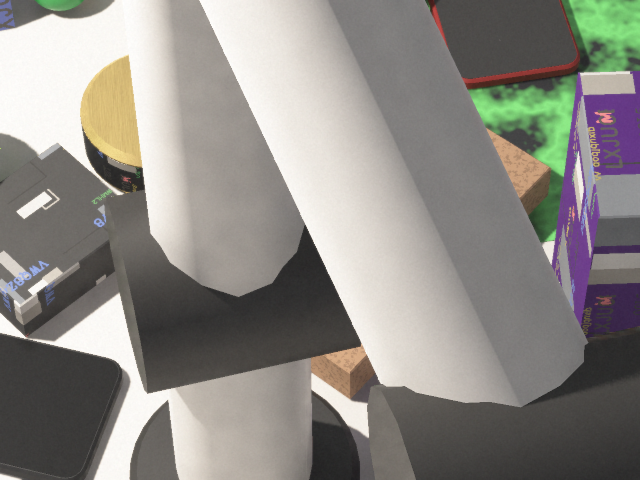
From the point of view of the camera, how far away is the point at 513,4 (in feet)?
4.222

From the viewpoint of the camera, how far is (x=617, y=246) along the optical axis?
99.1 cm

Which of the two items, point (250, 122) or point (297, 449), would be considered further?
point (297, 449)

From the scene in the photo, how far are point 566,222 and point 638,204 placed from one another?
108 mm

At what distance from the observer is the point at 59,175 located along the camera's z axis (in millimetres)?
1187

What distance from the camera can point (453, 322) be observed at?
2.232 ft

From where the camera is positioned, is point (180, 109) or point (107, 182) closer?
point (180, 109)

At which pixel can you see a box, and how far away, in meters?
[602,204], 0.977 meters

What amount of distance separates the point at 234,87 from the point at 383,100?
131 millimetres

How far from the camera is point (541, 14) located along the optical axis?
1.282 m

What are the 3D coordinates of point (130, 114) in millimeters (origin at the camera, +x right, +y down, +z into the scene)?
(-104, -69, 1205)

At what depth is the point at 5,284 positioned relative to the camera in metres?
1.145

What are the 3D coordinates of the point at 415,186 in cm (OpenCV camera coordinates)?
(3.0, -1.7, 68.1)

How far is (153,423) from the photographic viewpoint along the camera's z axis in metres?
1.088

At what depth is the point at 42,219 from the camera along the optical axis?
1170 mm

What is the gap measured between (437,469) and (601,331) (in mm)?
395

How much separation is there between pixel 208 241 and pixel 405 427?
219mm

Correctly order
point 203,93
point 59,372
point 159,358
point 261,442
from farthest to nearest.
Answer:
point 59,372
point 261,442
point 159,358
point 203,93
